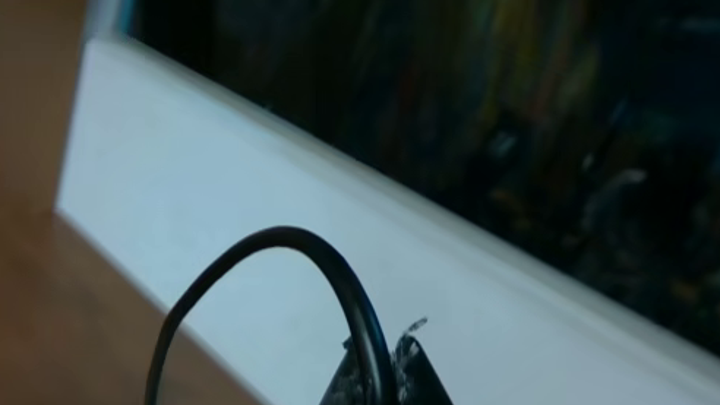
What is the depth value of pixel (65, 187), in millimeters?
Approx. 964 mm
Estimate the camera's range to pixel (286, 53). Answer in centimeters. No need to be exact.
Approx. 80 cm
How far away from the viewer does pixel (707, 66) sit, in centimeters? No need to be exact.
Approx. 51 cm
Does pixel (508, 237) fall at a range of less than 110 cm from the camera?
Yep
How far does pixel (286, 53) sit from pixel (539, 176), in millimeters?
Approx. 457 mm
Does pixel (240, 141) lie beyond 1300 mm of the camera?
Nope
